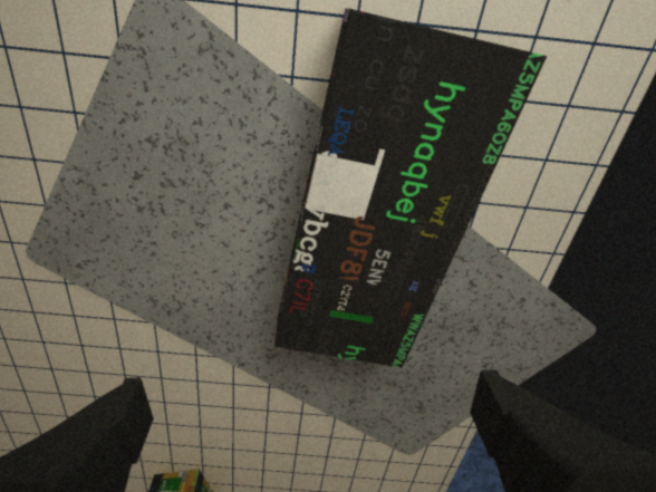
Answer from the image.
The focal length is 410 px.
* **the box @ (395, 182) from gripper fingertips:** 160 mm.
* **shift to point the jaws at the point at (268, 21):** 23 mm left and 107 mm up.
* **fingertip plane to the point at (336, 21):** 190 mm.
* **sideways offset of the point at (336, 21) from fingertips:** 18 mm right.
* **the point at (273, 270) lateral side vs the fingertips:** Left.
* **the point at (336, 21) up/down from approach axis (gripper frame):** 107 mm up.
